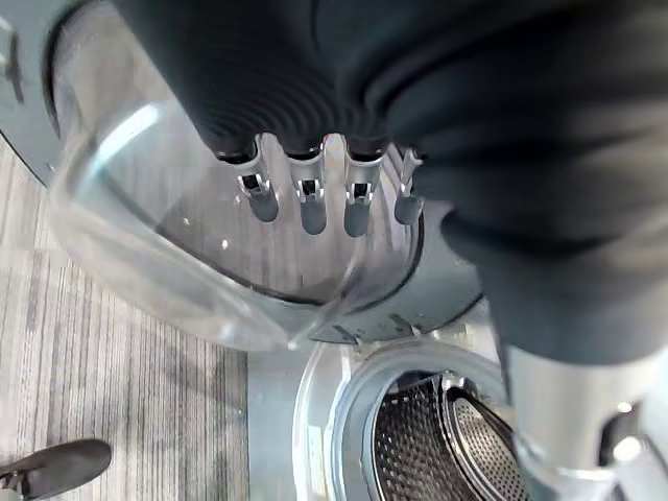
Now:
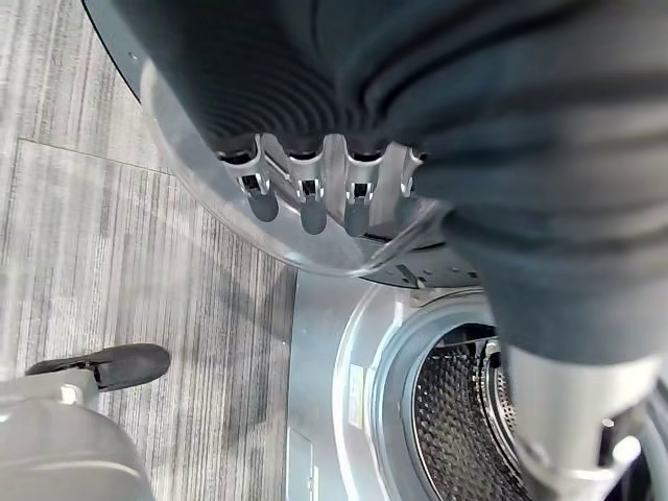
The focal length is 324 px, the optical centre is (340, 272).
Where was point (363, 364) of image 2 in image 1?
[320, 424]
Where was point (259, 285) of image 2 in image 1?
[208, 354]
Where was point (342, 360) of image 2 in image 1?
[299, 423]
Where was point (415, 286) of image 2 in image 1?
[355, 342]
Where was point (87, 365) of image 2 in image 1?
[14, 476]
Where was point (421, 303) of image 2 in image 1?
[364, 356]
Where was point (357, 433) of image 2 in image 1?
[321, 500]
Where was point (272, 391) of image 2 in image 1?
[232, 468]
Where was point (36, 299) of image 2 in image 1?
out of view
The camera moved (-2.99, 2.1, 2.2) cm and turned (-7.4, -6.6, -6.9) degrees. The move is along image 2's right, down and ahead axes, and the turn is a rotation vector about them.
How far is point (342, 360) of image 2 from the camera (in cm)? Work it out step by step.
Match in image 1: (299, 423)
Lens distortion: small
Corrected for the turn = (299, 423) rotated by (7.4, 6.6, 6.9) degrees = (323, 370)
Disparity in x = 323 - 342 = -19 px
Pixels from centre = 323 - 340 = -17 px
Depth = (focal length * move right - pixels from centre * move ahead) / disparity = (324 * (-2.99) - (-17) * 2.2) / (-19) = (-968.76 - (-37.4)) / (-19) = -931.36 / (-19) = 49.0 cm
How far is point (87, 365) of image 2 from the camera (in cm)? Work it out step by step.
Match in image 1: (14, 476)
Lens distortion: small
Corrected for the turn = (14, 476) rotated by (7.4, 6.6, 6.9) degrees = (81, 374)
Disparity in y = 374 - 365 = 9 px, too small to triangulate
Depth ~ 45.6 cm
